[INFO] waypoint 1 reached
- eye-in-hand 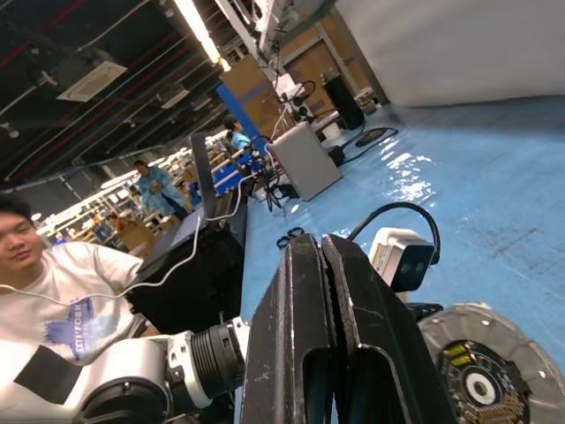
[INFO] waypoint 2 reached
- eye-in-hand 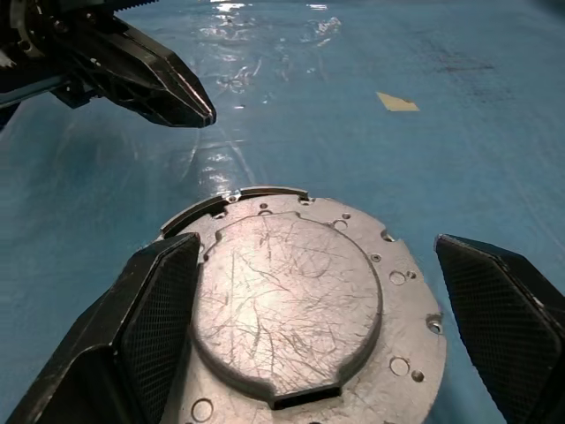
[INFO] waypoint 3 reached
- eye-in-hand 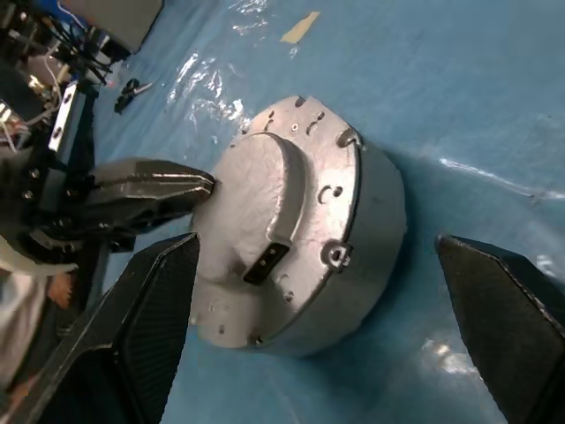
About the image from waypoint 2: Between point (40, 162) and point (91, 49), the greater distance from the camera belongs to point (40, 162).
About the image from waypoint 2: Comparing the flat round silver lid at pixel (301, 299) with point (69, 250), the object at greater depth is point (69, 250).
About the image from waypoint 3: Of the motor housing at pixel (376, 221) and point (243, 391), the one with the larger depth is point (243, 391).
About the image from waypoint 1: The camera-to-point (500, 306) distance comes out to 29.9 centimetres.
